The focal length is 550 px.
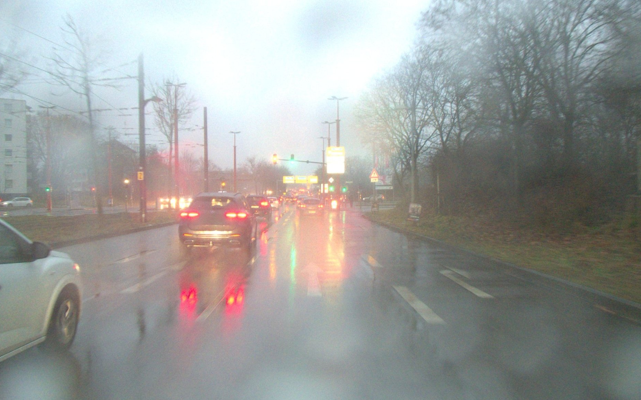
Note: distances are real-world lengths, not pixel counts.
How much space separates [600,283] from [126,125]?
2409 centimetres

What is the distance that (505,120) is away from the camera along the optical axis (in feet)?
78.7

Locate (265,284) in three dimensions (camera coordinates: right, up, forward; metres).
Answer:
(-1.35, -1.96, 13.56)

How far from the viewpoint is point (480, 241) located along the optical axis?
18.7m

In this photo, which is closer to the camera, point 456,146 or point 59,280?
point 59,280

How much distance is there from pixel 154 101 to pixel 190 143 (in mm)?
2697

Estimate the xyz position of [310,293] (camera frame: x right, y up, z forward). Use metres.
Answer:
(-1.18, -10.36, 64.76)

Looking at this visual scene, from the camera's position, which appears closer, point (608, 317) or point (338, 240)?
point (608, 317)

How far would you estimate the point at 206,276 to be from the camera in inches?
530

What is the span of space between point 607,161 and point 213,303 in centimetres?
1575

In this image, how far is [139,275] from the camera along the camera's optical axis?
93.3 ft

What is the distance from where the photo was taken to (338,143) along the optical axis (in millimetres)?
65105

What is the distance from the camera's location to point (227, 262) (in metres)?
13.6

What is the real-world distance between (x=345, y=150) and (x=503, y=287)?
183 ft

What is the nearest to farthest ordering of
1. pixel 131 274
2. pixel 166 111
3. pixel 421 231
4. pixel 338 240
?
1. pixel 421 231
2. pixel 131 274
3. pixel 166 111
4. pixel 338 240

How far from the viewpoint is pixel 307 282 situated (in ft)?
213

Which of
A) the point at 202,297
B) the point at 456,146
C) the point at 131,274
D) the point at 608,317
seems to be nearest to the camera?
the point at 608,317

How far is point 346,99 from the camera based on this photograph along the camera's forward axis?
64466 mm

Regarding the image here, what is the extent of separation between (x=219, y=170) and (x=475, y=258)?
24.2 ft

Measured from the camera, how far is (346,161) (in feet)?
214

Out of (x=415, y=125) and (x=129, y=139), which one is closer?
(x=129, y=139)

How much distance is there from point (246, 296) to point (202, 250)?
5.03ft

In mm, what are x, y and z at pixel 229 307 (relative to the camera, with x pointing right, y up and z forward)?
(-2198, -2466, 13430)
